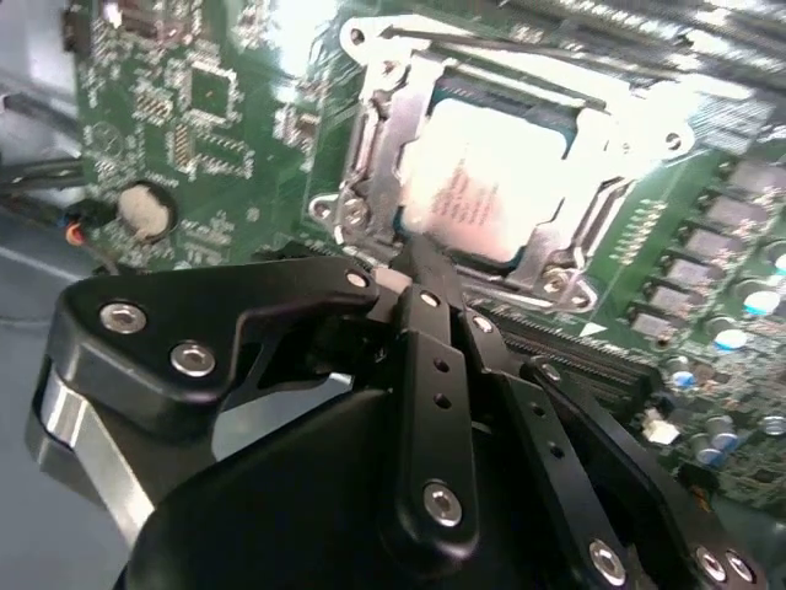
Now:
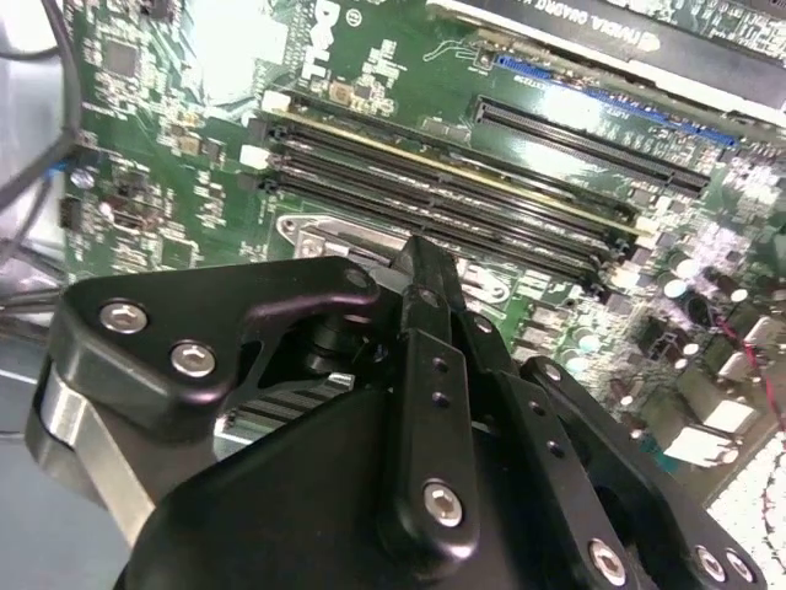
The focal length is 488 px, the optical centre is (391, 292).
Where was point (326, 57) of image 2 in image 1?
out of view
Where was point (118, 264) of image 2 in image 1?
[138, 111]
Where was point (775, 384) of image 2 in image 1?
out of view
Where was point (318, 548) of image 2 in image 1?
on the gripper
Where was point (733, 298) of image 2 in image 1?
out of view
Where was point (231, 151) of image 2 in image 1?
out of view
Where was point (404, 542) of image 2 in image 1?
on the gripper
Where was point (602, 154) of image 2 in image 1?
out of view
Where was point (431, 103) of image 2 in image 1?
out of view
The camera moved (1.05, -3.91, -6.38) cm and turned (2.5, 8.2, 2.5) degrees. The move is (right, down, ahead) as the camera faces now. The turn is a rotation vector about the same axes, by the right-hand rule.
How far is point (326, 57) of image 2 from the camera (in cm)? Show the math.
Match in image 1: out of view, so can't triangulate
Depth by eye ≈ 17.6 cm
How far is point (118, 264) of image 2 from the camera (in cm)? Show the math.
Match in image 1: (138, 111)
Lens distortion: small
Without the rotation = (138, 111) rotated by (-2.5, -8.2, -2.5) degrees = (38, 133)
Disparity in y = 133 - 264 = -131 px
Pixels from centre = 133 - 292 = -159 px
Depth = (focal length × move down - pixels from centre × move ahead) / disparity = (488 × (-3.91) - (-159) × (-6.38)) / (-131) = (-1908.08 - 1014.42) / (-131) = -2922.5 / (-131) = 22.3 cm
